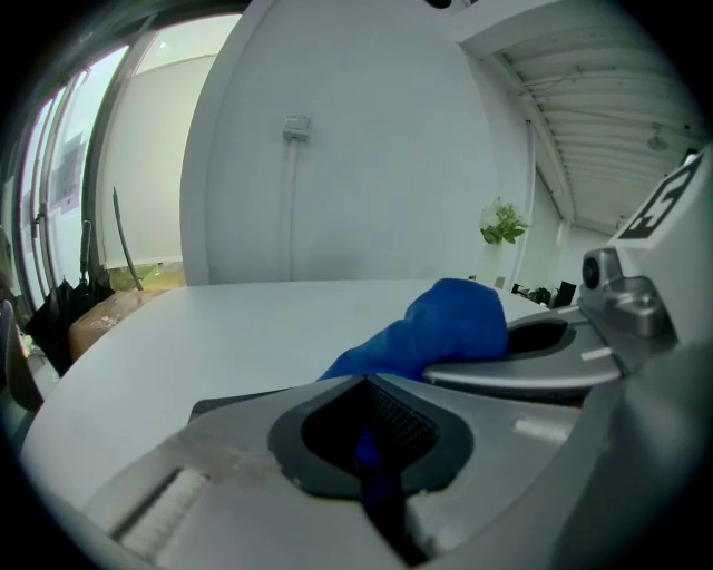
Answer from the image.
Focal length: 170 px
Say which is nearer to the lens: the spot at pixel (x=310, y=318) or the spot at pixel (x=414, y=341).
the spot at pixel (x=414, y=341)

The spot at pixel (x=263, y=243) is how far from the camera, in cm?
50.7 cm

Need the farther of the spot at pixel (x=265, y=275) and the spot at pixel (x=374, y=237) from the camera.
the spot at pixel (x=374, y=237)

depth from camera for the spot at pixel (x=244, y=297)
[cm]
33.1 cm

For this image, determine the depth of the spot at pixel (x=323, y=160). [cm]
48.7 cm

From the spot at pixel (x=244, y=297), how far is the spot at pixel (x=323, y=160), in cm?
50.2 cm

